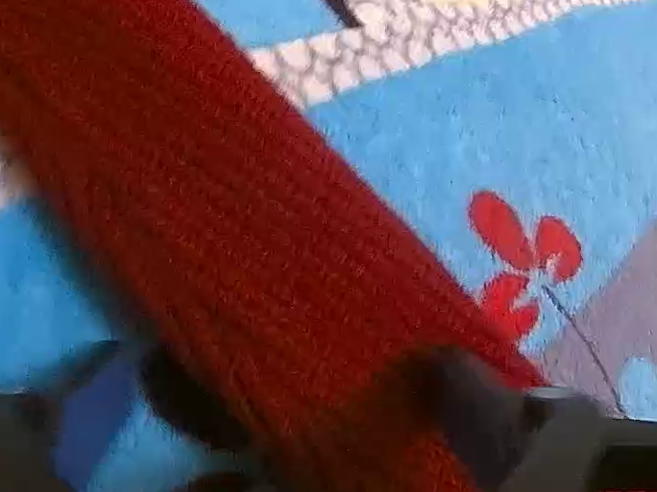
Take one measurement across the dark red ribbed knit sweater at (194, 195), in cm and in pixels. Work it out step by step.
Actual size ≈ 5.7 cm
Edges: (109, 274), (291, 107)
Size in the image = √((291 - 109)² + (274 - 107)²) = 247 px
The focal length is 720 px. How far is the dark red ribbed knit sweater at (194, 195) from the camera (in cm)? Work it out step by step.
Distance = focal length × actual size / size in the image = 720 × 5.7 / 247 = 16.6 cm
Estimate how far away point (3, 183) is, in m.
0.164
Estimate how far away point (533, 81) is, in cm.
29.3
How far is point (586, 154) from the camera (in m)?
0.289
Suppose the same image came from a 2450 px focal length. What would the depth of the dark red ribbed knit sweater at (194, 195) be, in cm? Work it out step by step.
Distance = focal length × actual size / size in the image = 2450 × 5.7 / 247 = 56.5 cm
